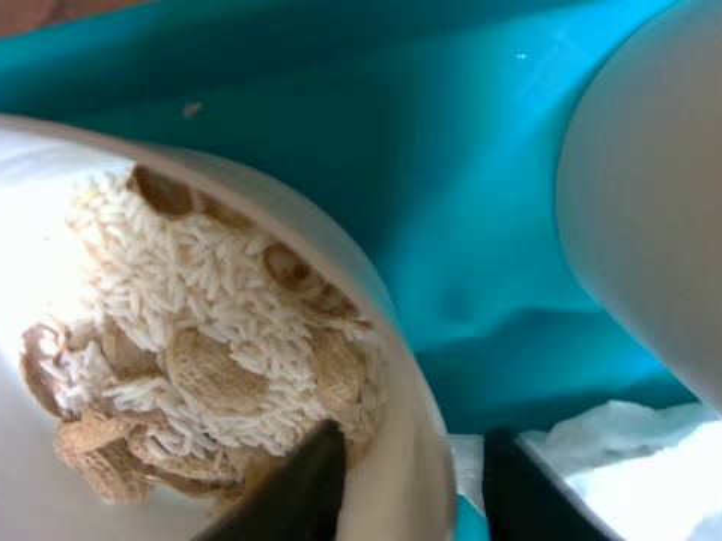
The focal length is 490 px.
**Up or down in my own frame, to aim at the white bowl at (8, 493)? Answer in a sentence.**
To be aimed dead at the white bowl at (8, 493), I should move in my camera view down.

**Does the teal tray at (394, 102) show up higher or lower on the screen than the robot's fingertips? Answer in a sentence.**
The teal tray at (394, 102) is higher in the 2D image.

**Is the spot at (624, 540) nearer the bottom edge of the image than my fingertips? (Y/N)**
Y.

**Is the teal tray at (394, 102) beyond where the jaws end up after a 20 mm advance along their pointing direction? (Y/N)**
Y

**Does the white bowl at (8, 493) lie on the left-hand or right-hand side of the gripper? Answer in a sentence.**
The white bowl at (8, 493) is positioned to the gripper's left.

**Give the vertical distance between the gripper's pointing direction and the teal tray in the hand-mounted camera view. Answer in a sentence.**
The up/down move of the end effector in its own frame that lines it up with the teal tray is 60 mm up.

